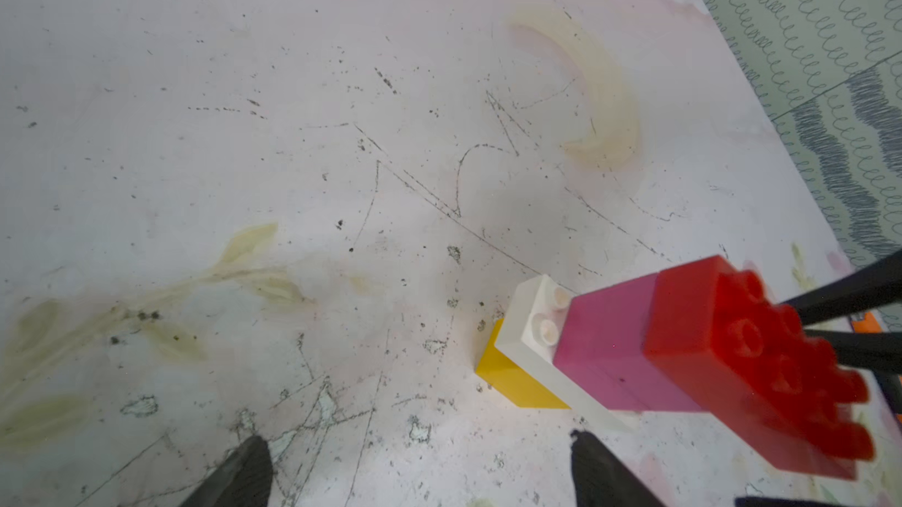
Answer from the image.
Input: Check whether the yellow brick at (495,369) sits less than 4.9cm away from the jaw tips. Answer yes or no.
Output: No
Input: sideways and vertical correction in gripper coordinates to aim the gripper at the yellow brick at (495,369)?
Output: 3.6cm right / 4.1cm down
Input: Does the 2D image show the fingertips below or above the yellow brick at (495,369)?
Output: Below
